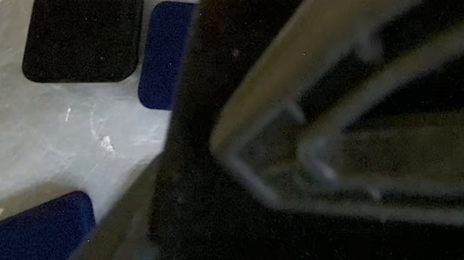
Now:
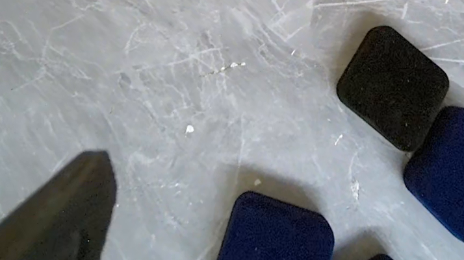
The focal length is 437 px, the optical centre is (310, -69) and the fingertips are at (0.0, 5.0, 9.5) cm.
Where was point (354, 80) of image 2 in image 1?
[29, 57]
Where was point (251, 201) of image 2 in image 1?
out of view
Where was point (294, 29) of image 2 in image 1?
out of view
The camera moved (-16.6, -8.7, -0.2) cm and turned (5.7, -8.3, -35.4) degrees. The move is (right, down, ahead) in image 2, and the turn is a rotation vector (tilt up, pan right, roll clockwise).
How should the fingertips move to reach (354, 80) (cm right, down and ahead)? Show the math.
In image 1: (29, 57)
Lens distortion: small
With the camera's turn undone = (29, 57) rotated by (-5.7, 8.3, 35.4) degrees = (74, -67)
Disparity in x = 74 - 354 = -280 px
Pixels from centre = 74 - 310 = -236 px
Depth = (focal length × move right - pixels from centre × move ahead) / disparity = (437 × (-16.6) - (-236) × (-0.2)) / (-280) = (-7254.2 - 47.2) / (-280) = -7301.4 / (-280) = 26.1 cm
Right of the camera ≈ 2.6 cm
Down from the camera ≈ 8.3 cm
Offset = (right, down, depth) - fingertips = (2.6, 8.3, 26.1) - (0.0, 5.0, 9.5) = (2.6, 3.3, 16.6) cm
Would the fingertips close on that exact spot? no
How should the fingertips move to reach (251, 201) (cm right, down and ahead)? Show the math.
In image 1: out of view, so can't triangulate
Estimated depth ≈ 23.9 cm
Right of the camera ≈ -3.3 cm
Down from the camera ≈ 13.9 cm
Offset = (right, down, depth) - fingertips = (-3.3, 13.9, 23.9) - (0.0, 5.0, 9.5) = (-3.3, 8.9, 14.4) cm
Would the fingertips close on that exact spot? no
